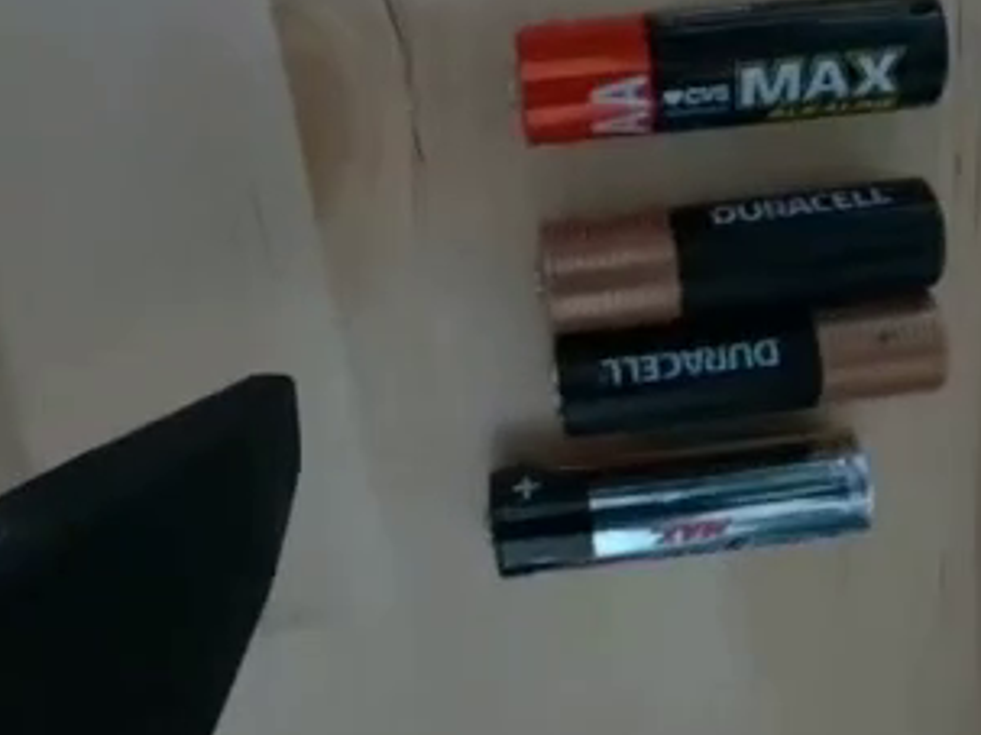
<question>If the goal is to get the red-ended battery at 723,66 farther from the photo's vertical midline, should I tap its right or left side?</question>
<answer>Left.</answer>
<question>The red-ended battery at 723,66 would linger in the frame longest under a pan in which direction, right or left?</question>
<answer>Right.</answer>
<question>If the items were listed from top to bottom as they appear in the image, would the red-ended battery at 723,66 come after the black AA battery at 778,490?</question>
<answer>No.</answer>
